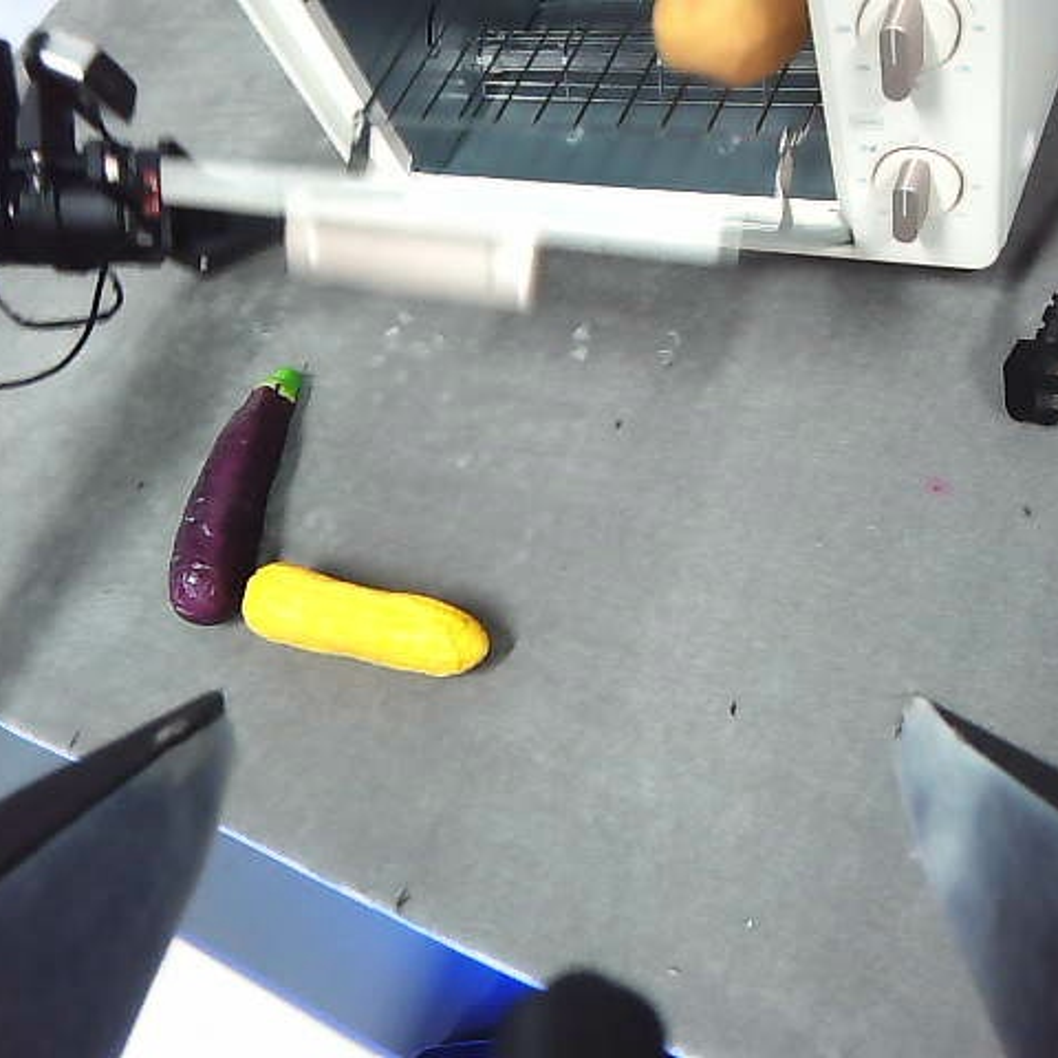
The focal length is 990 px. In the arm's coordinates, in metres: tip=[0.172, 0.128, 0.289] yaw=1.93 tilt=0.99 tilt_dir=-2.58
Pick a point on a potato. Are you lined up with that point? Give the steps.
Potato: pixel (732, 42)
Going straight down, the gripper lands at: (782, 1016)
Offset right in the image ~ 0.035 m, ignoring height (the point only appears left of the landing spot because of the viewpoint)
Offset up in the image ~ 0.314 m
Image right, in the arm's axes = (cos(yaw), sin(yaw)) = (cos(1.93), sin(1.93)) = (-0.352, 0.936)
Image up, in the arm's axes = (-sin(yaw), cos(yaw)) = (-0.936, -0.352)
Move = offset right * image right + offset up * image up = 0.035 * (-0.352, 0.936) + 0.314 * (-0.936, -0.352) = (-0.306, -0.078) m
New position = tip + move = (0.172, 0.128) + (-0.306, -0.078) = (-0.134, 0.050) m
Length of the move = sqrt((-0.306)**2 + (-0.078)**2) = 0.316 m
Lined up (within 0.02 m)? 0.316 >= 0.02, so no
